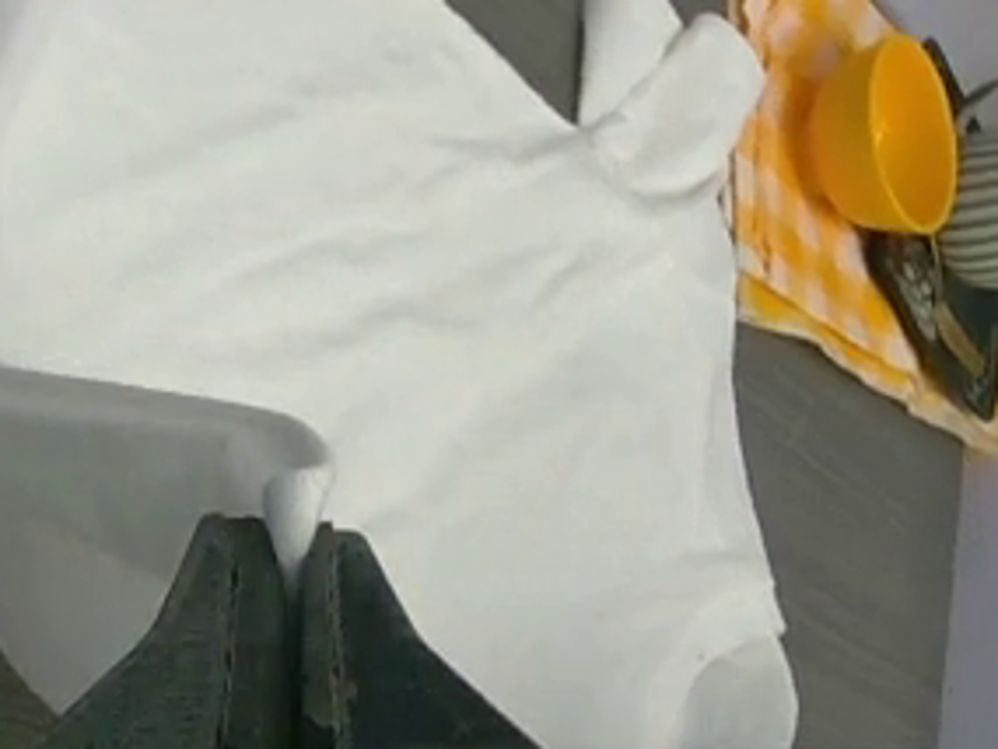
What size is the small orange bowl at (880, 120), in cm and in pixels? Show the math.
True span ≈ 10.2 cm
Edge pixels: (882, 40), (882, 229)
Span in pixels = 229 - 40 = 189 px
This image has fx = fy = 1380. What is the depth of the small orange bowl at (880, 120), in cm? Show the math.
Depth = focal length · true span / span in pixels = 1380 · 10.2 / 189 = 74.5 cm
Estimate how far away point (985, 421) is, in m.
0.91
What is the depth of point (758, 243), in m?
0.72
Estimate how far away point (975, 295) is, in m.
0.91
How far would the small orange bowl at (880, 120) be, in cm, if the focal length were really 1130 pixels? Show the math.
Depth = focal length · true span / span in pixels = 1130 · 10.2 / 189 = 61.0 cm
